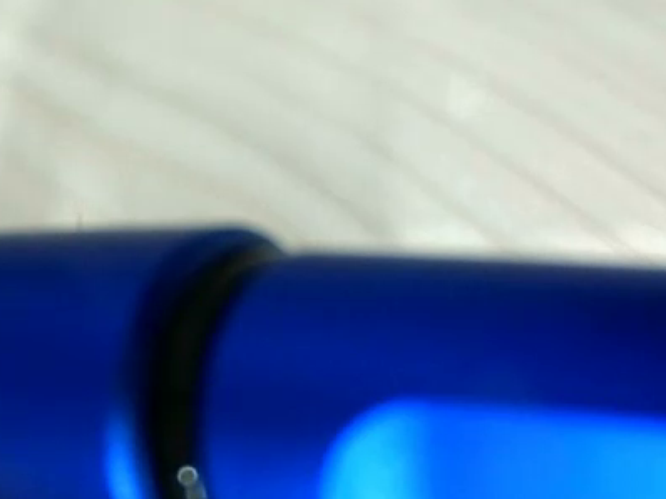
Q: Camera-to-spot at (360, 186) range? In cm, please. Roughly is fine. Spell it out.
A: thirteen centimetres
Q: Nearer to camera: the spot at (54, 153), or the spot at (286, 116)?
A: the spot at (286, 116)
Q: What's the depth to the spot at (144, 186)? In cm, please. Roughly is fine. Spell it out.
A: sixteen centimetres
